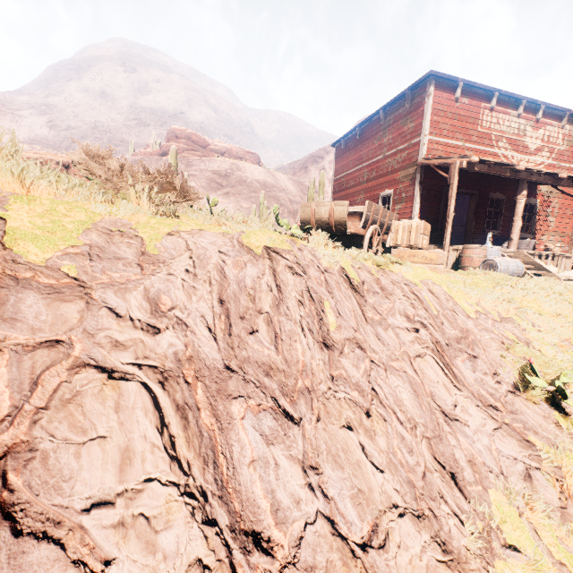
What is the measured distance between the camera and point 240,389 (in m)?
1.79

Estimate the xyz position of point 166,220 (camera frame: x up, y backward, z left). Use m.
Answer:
(0.65, -2.85, 1.19)

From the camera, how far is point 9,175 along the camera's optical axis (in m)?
2.09

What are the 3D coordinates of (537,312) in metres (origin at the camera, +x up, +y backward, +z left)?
(-0.44, -4.99, -4.38)

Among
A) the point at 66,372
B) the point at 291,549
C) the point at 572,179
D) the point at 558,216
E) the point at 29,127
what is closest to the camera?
the point at 66,372

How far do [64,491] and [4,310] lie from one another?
0.87 metres

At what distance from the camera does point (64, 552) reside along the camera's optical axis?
2.98 ft

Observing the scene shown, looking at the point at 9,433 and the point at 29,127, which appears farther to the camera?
the point at 29,127

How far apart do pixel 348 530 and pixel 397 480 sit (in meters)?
0.64

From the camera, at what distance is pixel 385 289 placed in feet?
13.1

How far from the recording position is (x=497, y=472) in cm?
249

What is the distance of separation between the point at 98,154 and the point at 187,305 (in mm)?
2175

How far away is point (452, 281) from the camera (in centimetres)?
524

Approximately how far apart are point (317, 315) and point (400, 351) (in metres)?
1.14

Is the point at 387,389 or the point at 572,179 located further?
the point at 572,179

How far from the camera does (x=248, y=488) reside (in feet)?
4.80

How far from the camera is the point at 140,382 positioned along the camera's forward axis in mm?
1478

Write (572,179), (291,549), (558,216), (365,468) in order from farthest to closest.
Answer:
(558,216), (572,179), (365,468), (291,549)

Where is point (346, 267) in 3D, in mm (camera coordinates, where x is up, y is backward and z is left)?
(246, -3658, -760)

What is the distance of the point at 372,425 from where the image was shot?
90.0 inches

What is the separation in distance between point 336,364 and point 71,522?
76.5 inches

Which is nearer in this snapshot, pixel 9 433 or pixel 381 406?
pixel 9 433

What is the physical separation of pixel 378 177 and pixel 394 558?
14257 mm
